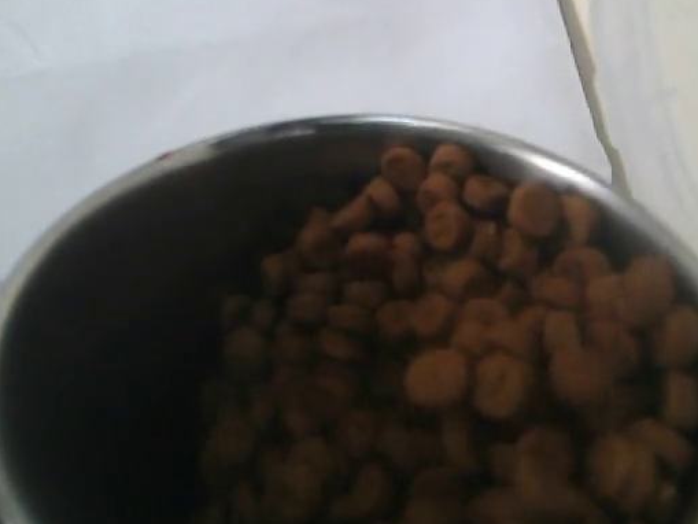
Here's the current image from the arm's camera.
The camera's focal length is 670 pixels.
1. Quick check: how far is the held mug at x=111, y=338 from the surface at x=495, y=32?
A) 47.3 centimeters
B) 76.3 centimeters
C) 29.3 centimeters
C) 29.3 centimeters
2. Depth of the held mug at x=111, y=338 from the viewer?
A) 10.4 centimeters
B) 15.8 centimeters
C) 6.9 centimeters
A) 10.4 centimeters
3. From where this photo was taken, how far away is the surface at x=495, y=32?
A) 34.2 centimeters
B) 10.0 centimeters
C) 63.1 centimeters
D) 18.5 centimeters
A) 34.2 centimeters
4. Distance of the surface at x=464, y=36 from the lens?
A) 50.0 centimeters
B) 33.6 centimeters
B) 33.6 centimeters
5. what depth is the surface at x=69, y=147 at
A) 59.5 centimeters
B) 28.9 centimeters
C) 14.1 centimeters
D) 6.9 centimeters
B) 28.9 centimeters
6. What is the distance between the surface at x=604, y=222 and the surface at x=464, y=36, measured point to point?
A) 45.7 centimeters
B) 14.9 centimeters
C) 26.1 centimeters
D) 80.0 centimeters
C) 26.1 centimeters
7. Work out which of the surface at x=604, y=222 and the surface at x=476, y=88 is closer to the camera.
A) the surface at x=476, y=88
B) the surface at x=604, y=222
B) the surface at x=604, y=222
8. Which sits closer to the camera, the surface at x=301, y=98 or the surface at x=107, y=233, in this frame?
A) the surface at x=301, y=98
B) the surface at x=107, y=233
B) the surface at x=107, y=233
